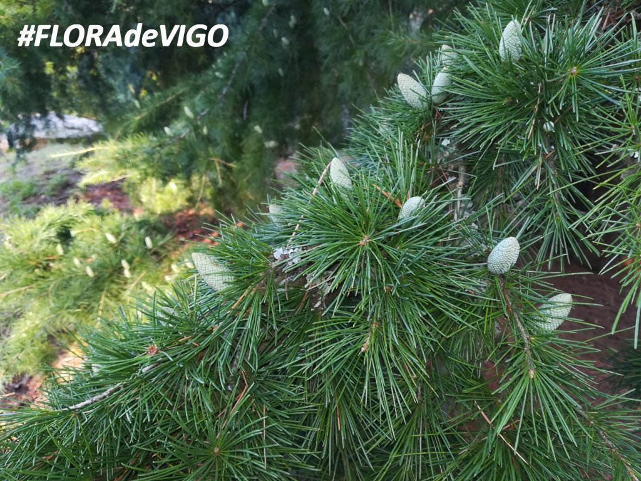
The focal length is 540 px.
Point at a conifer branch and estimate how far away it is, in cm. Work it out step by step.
Pixel: (521, 329)
Edges: (501, 279), (533, 377)
Apparent size = sqrt((533 - 501)^2 + (377 - 279)^2) = 103 px
Real size: about 5.2 cm
Depth = focal length * real size / apparent size = 540 * 5.2 / 103 = 27.3 cm
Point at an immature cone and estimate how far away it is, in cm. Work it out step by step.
Pixel: (212, 271)
Edges: (193, 253), (228, 287)
Apparent size = sqrt((228 - 193)^2 + (287 - 253)^2) = 49 px
Real size: about 2.7 cm
Depth = focal length * real size / apparent size = 540 * 2.7 / 49 = 29.8 cm
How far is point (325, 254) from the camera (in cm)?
27.3
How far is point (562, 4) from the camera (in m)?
0.349
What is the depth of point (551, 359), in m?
0.272
